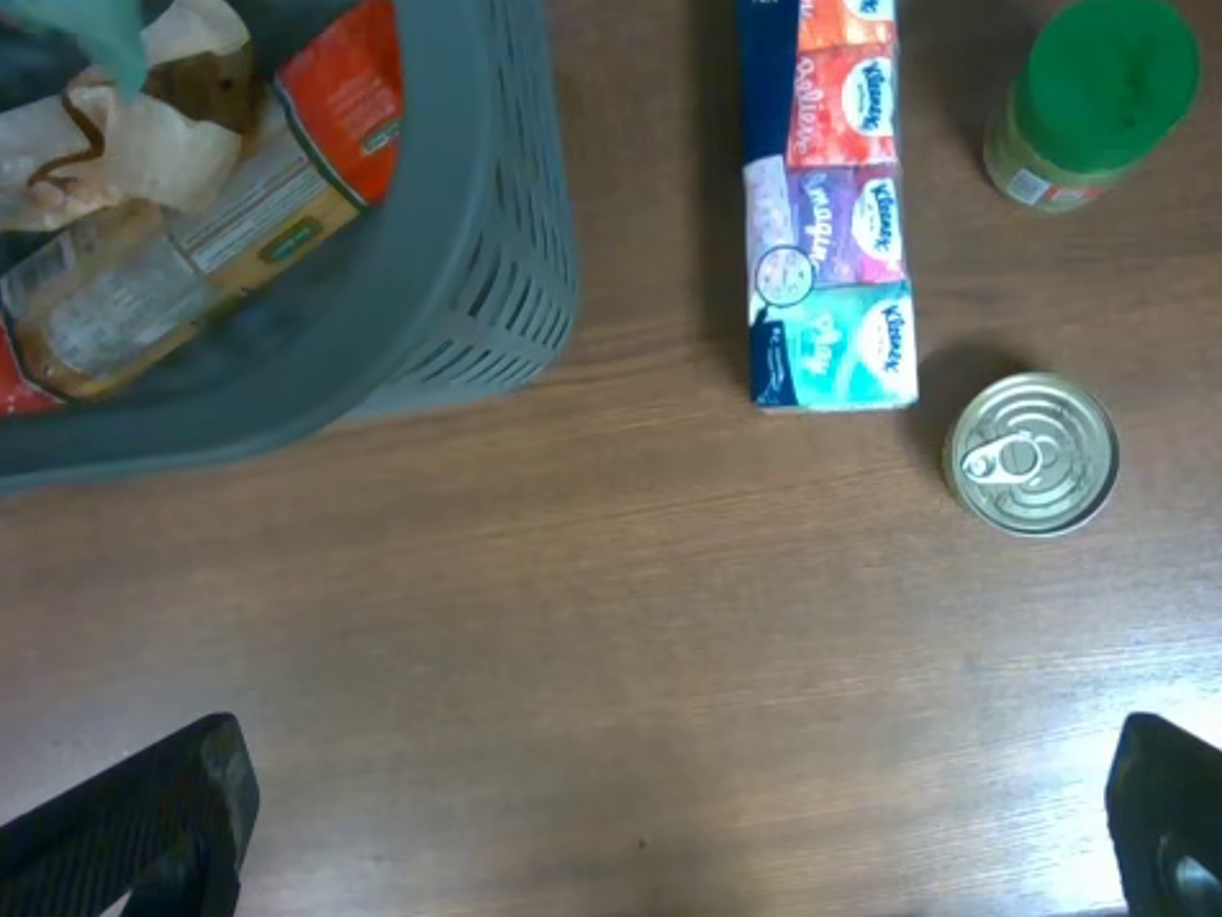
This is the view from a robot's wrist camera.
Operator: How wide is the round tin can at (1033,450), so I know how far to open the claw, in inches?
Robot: Somewhere near 2.9 in.
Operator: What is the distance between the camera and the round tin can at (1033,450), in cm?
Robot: Depth: 38.5 cm.
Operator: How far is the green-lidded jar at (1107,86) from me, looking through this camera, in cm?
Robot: About 33.4 cm.
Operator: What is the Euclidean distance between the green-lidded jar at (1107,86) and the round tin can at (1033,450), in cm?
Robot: Around 15.6 cm.
